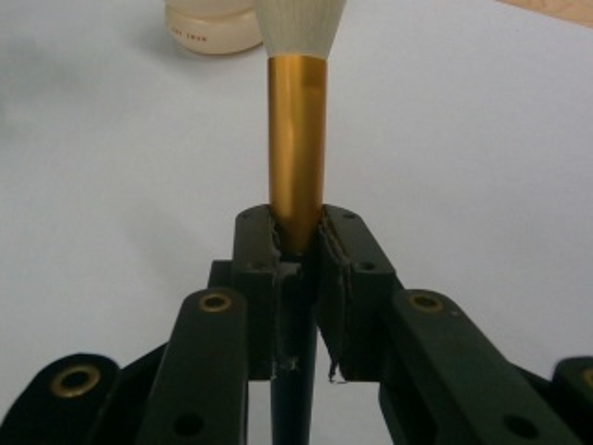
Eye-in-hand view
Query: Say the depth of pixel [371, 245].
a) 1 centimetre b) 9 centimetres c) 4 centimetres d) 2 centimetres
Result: b
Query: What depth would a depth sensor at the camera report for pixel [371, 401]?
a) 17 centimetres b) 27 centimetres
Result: a
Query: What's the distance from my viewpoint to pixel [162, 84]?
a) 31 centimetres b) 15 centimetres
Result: a
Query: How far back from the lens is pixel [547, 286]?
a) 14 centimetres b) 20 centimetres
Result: b
